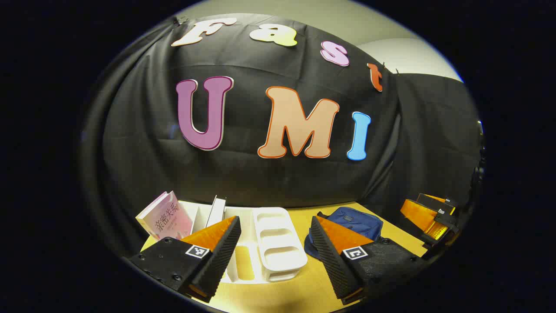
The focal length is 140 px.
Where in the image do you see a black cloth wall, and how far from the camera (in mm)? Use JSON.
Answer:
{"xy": [260, 182], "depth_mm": 583}

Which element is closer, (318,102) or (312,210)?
(318,102)

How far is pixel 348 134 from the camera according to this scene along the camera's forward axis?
60.7 cm

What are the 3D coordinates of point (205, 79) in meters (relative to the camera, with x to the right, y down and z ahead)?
(-0.262, -0.327, 0.371)

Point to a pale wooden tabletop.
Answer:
(312, 286)

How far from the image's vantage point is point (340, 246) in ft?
0.251

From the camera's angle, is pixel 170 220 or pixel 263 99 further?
pixel 263 99

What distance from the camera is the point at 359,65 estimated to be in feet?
1.552

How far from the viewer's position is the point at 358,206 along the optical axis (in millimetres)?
777

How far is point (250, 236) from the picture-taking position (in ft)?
1.268

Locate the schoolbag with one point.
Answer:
[356,221]

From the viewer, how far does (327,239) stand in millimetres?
90

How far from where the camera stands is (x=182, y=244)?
6.0 cm

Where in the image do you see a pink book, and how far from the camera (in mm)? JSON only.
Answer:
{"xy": [167, 218], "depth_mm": 217}

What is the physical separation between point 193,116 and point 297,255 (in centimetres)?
56.9

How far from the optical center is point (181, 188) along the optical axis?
1.690 ft

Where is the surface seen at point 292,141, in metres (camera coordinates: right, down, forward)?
(0.056, -0.082, 0.535)

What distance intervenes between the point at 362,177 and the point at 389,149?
0.307m

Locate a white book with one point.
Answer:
[216,210]

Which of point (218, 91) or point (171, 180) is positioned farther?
point (171, 180)

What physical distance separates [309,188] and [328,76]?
0.605 meters

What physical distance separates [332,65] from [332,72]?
4.7 cm
